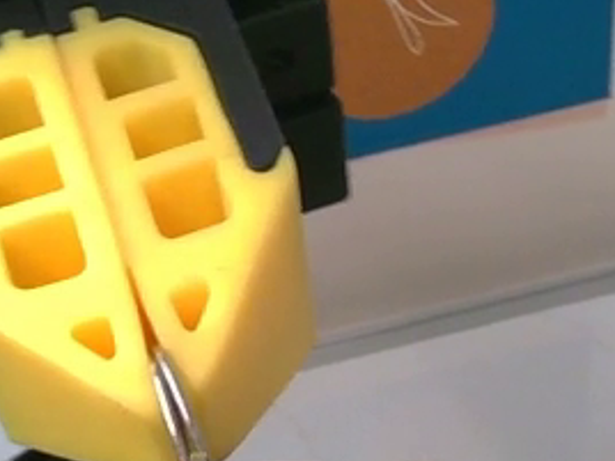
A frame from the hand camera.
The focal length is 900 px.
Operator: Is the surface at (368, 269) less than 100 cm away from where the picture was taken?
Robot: yes
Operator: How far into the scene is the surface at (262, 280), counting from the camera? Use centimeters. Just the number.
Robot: 11.4
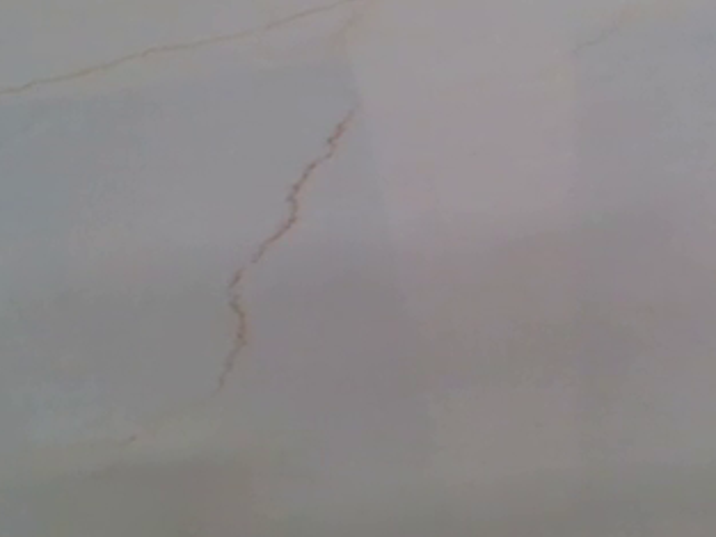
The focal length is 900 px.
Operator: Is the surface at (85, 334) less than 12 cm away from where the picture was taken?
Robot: no
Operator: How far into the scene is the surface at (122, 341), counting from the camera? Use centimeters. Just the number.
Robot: 22.1
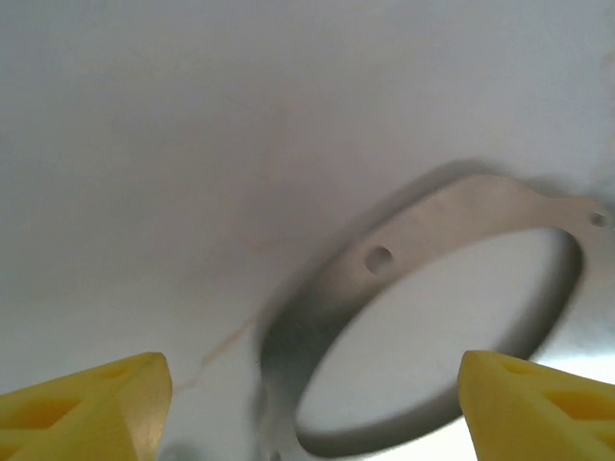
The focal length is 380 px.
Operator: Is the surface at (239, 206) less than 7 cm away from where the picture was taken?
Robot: no
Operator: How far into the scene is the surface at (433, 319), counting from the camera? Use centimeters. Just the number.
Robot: 13.1
